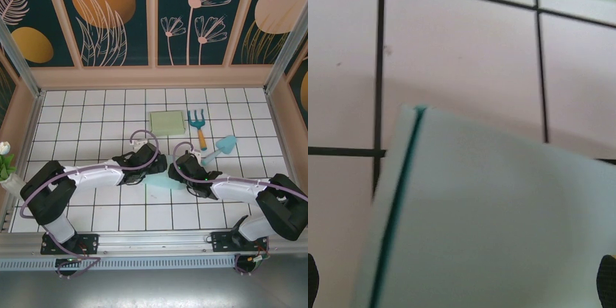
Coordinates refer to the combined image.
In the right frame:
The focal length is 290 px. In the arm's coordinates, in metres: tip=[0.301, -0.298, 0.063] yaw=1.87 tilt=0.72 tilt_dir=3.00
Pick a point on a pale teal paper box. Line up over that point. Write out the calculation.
Pale teal paper box: at (514, 249)
Going straight down, the gripper lands at: (441, 260)
Gap right in the image ≈ 0.030 m
Gap up in the image ≈ 0.003 m
Image right, in the arm's axes = (cos(yaw), sin(yaw)) = (cos(1.87), sin(1.87)) = (-0.295, 0.956)
Image up, in the arm's axes = (-sin(yaw), cos(yaw)) = (-0.956, -0.295)
Move = gap right × image right + gap up × image up = 0.030 × (-0.295, 0.956) + 0.003 × (-0.956, -0.295) = (-0.012, 0.028) m
Goal = tip + move = (0.301, -0.298) + (-0.012, 0.028) = (0.289, -0.270) m
Distance to move = √((-0.012)² + 0.028²) = 0.030 m
Lined up already (within 0.02 m)? 0.030 ≥ 0.02, so no
